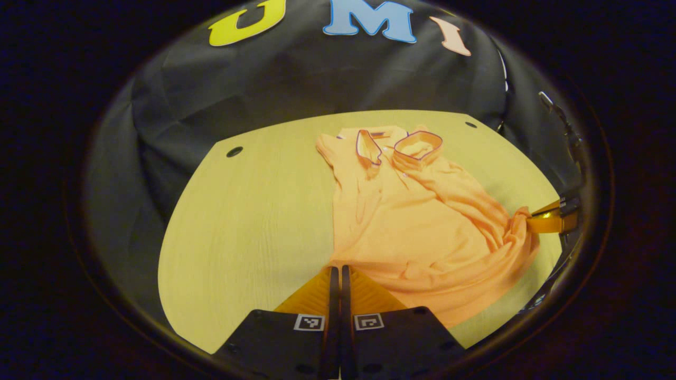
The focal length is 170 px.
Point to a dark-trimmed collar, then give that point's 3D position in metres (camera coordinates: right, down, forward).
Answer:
(417, 145), at (0.171, -0.119, 0.321)

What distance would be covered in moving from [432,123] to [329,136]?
0.379m

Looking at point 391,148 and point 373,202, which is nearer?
point 373,202

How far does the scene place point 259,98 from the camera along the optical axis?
44.3cm

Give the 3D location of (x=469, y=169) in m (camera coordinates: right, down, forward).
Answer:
(0.300, -0.065, 0.296)

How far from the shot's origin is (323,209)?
260mm

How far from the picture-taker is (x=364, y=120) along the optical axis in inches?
19.31

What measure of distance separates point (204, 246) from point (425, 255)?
0.356 metres

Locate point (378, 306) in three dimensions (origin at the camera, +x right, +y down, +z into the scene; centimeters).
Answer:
(2.4, 7.7, 7.8)

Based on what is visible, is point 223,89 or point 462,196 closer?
point 462,196

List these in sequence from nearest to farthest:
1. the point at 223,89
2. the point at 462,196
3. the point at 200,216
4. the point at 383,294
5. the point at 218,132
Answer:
1. the point at 383,294
2. the point at 462,196
3. the point at 200,216
4. the point at 223,89
5. the point at 218,132

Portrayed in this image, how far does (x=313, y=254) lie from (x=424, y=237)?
0.153 m

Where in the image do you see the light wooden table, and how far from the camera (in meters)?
(248,221), 0.254 meters

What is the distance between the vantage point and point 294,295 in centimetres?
9.1

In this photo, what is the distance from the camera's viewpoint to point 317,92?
0.470m

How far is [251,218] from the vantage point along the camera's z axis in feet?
0.846

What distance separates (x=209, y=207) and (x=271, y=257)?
0.206 m

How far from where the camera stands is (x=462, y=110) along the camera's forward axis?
1.783 feet

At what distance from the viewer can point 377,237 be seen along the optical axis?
0.211 m

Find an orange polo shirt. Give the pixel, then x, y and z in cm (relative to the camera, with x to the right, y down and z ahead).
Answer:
(417, 216), at (11.6, 3.8, 22.6)
